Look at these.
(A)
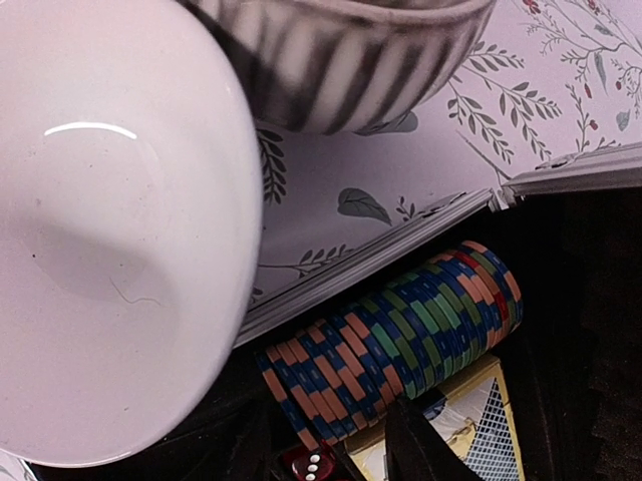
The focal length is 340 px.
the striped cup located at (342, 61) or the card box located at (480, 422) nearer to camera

the striped cup

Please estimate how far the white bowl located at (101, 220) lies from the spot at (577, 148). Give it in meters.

roughly 0.23 m

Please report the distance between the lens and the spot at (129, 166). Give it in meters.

roughly 0.10 m

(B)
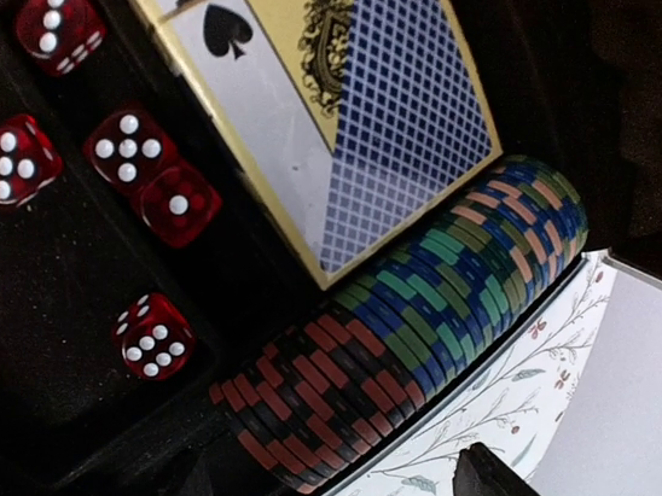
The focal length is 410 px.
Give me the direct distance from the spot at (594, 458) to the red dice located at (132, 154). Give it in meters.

roughly 0.31 m

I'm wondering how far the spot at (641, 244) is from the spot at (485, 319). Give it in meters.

roughly 0.07 m

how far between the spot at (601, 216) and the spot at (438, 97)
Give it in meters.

roughly 0.07 m

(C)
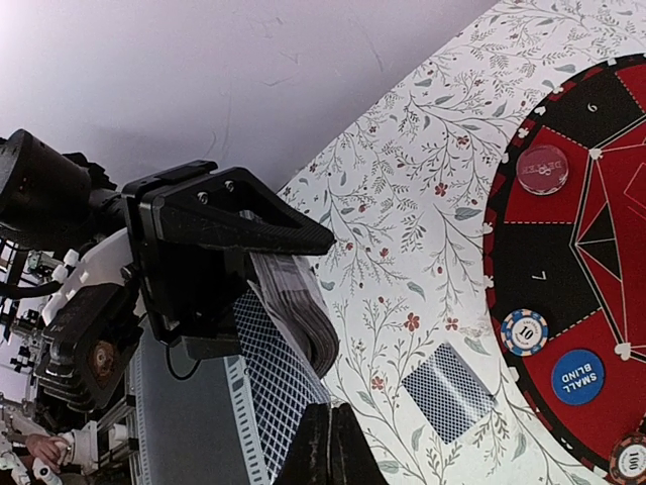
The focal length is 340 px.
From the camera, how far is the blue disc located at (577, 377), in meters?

roughly 0.22 m

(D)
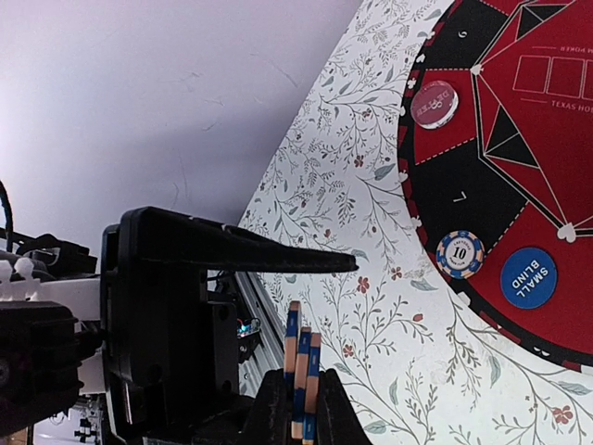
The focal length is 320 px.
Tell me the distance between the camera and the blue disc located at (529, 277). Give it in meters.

roughly 0.20 m

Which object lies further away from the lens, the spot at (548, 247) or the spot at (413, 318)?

the spot at (413, 318)

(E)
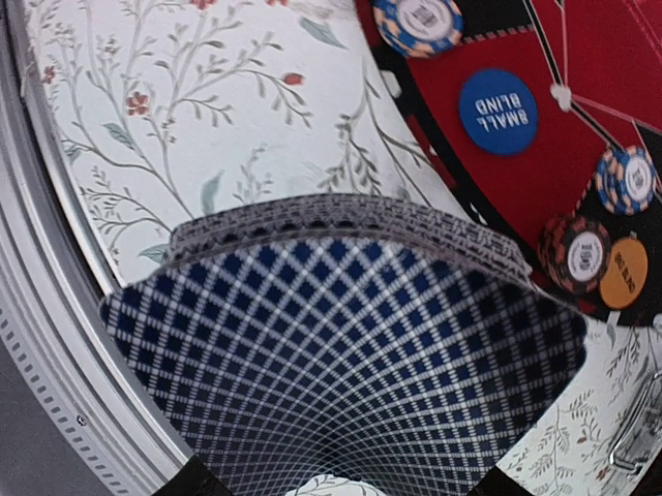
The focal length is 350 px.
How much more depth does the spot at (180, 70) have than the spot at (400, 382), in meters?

roughly 0.12 m

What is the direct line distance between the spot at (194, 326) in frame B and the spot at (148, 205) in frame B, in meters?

roughly 0.03 m

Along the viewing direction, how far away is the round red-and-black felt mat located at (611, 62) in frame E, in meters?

roughly 0.16 m

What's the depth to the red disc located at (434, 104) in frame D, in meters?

roughly 0.32 m

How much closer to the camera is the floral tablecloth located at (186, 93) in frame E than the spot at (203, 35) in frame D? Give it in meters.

0.32 m

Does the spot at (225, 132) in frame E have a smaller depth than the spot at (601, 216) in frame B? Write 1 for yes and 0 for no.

0

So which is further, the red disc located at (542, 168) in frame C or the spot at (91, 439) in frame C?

the spot at (91, 439) in frame C

